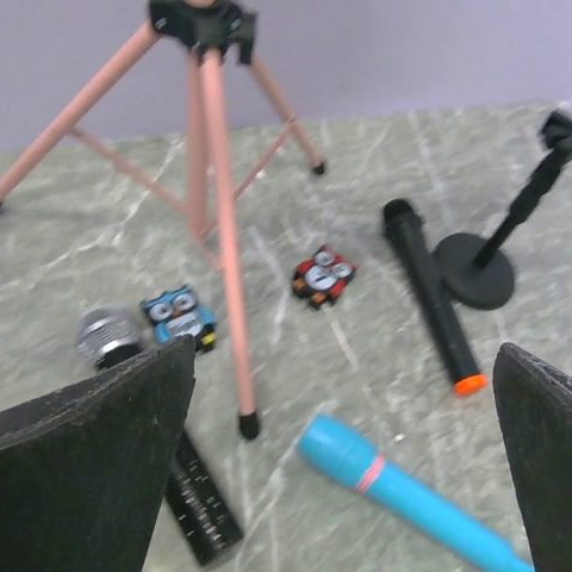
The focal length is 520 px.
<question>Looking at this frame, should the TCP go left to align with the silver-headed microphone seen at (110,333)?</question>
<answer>yes</answer>
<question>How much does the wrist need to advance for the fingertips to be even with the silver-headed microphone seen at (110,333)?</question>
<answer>0.159 metres</answer>
